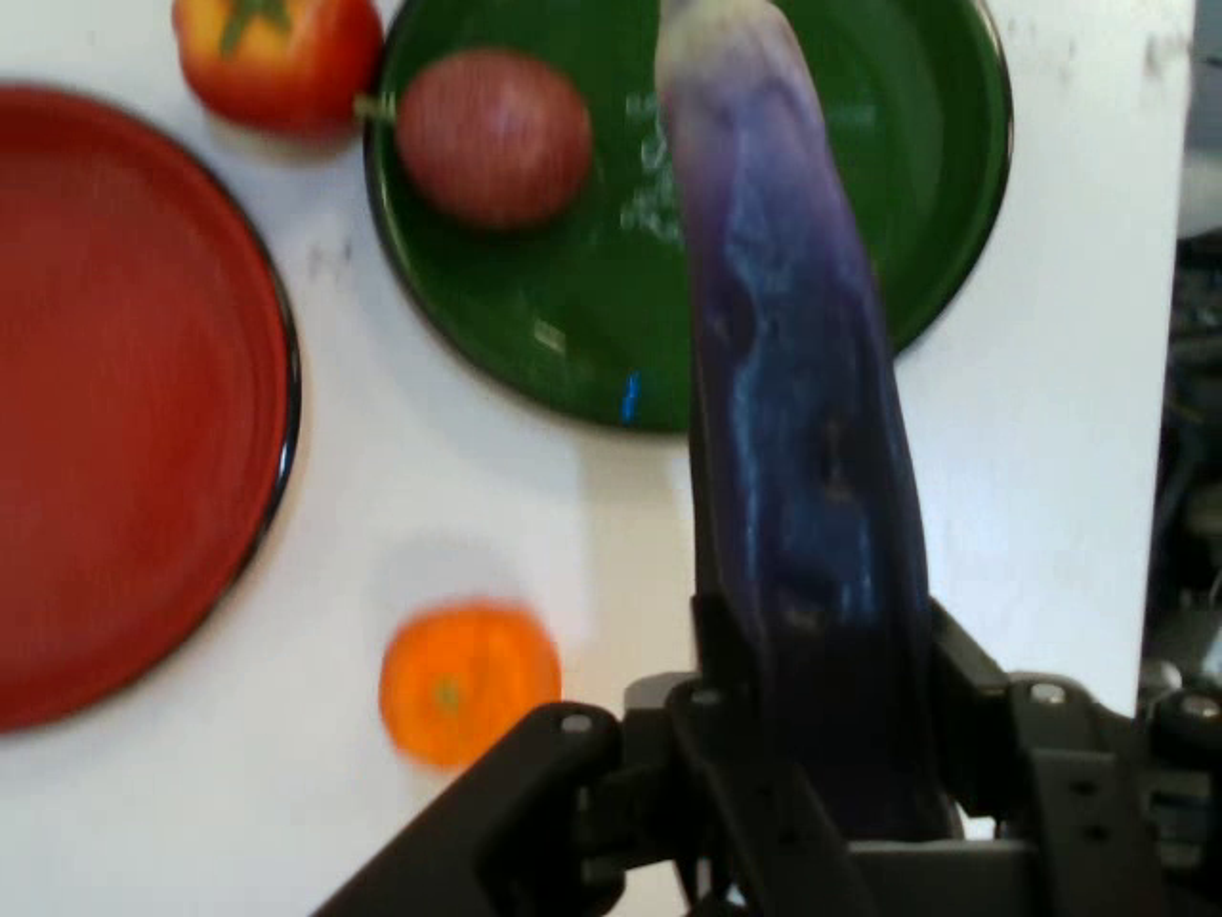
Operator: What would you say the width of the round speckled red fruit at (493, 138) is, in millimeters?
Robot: 66 millimeters
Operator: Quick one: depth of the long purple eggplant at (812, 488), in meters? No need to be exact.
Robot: 0.16 meters
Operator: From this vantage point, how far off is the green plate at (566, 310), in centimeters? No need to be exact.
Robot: 43 centimeters
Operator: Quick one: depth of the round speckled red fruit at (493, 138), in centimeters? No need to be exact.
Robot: 38 centimeters
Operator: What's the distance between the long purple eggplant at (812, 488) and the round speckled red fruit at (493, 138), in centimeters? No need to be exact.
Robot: 26 centimeters
